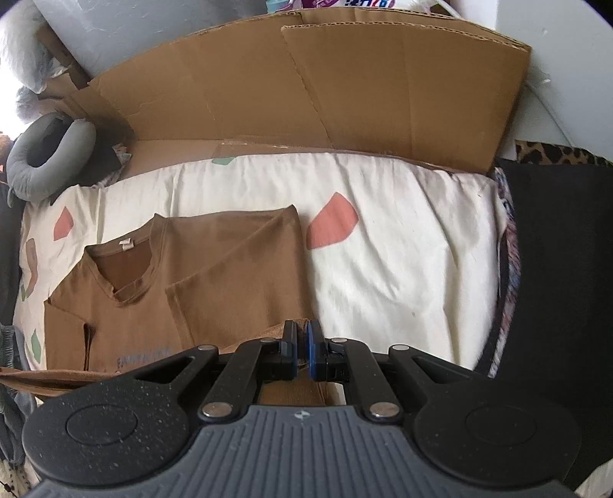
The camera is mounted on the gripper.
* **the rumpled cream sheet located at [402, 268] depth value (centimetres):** 30.1
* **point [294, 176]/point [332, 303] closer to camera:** point [332, 303]
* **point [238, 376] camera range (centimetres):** 7.1
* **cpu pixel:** Not in this picture
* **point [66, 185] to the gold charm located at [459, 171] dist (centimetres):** No gold charm visible
